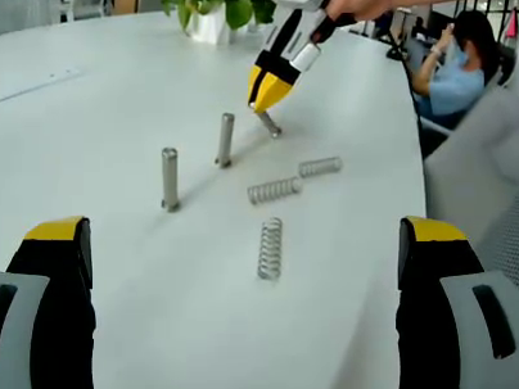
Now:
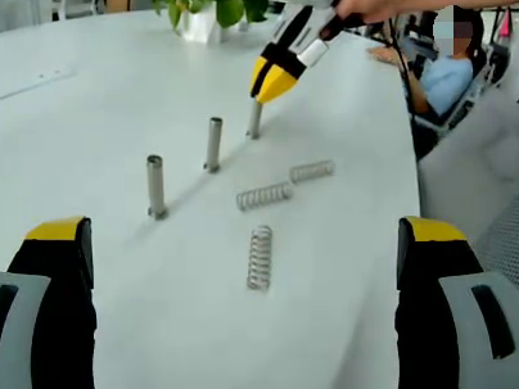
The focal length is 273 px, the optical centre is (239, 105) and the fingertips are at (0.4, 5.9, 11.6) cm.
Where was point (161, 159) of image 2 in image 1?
[176, 152]
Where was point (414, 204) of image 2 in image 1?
[420, 202]
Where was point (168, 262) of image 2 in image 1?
[180, 253]
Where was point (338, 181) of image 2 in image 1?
[345, 177]
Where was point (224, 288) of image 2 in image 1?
[233, 281]
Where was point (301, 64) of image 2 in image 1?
[295, 70]
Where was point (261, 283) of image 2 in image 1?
[271, 273]
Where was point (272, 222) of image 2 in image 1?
[282, 215]
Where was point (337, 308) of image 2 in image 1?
[344, 300]
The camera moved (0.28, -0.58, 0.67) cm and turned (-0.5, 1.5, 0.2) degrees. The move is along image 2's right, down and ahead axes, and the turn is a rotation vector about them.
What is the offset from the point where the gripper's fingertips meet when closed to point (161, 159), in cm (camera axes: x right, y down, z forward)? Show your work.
In image 1: (176, 152)
Lens distortion: small
Corrected for the turn = (176, 152) rotated by (0.5, -1.5, -0.2) degrees = (169, 150)
Disparity in y = 150 - 159 = -9 px, too small to triangulate
Depth ≈ 18.3 cm
Right of the camera ≈ -5.5 cm
Down from the camera ≈ 3.8 cm
Offset = (right, down, depth) - fingertips = (-5.5, 3.8, 18.3) - (0.4, 5.9, 11.6) = (-5.9, -2.1, 6.7) cm
Is that point where the fingertips would close? no
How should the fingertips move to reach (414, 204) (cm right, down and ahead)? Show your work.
In image 1: (420, 202)
Lens distortion: too large to triangulate
Depth ≈ 25.2 cm
Right of the camera ≈ 20.2 cm
Down from the camera ≈ 11.5 cm
Offset = (right, down, depth) - fingertips = (20.2, 11.5, 25.2) - (0.4, 5.9, 11.6) = (19.8, 5.6, 13.6) cm
Is that point where the fingertips would close? no
